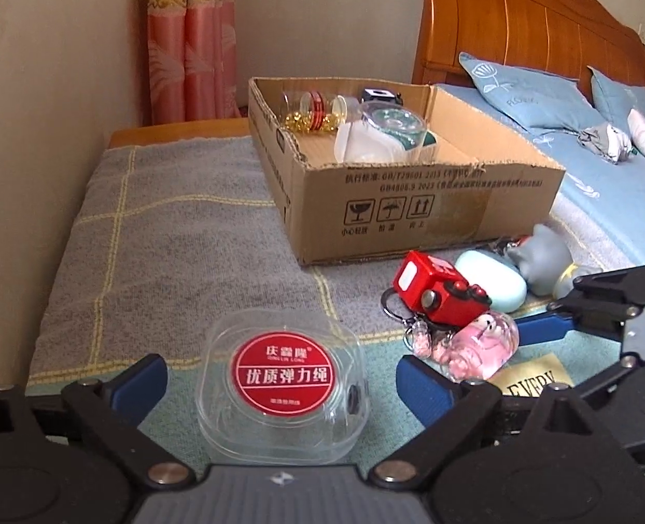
1. I need the depth offset of the grey-and-teal towel near (182, 240) relative to the spot at pixel (480, 388), please. No need to be exact.
17 cm
2. quick q: the spot at pixel (584, 73) farther from cam than the round red label near (283, 383)? True or false?
true
3. depth from camera for the cardboard box near (421, 211)
No need to be exact.
27 cm
4. Is the spot at pixel (226, 248) set back farther from the camera than the spot at pixel (201, 32)? True or false?
false
5. Check whether the distance from the camera to the spot at pixel (241, 283) exceeds 10 cm. True or false?
true
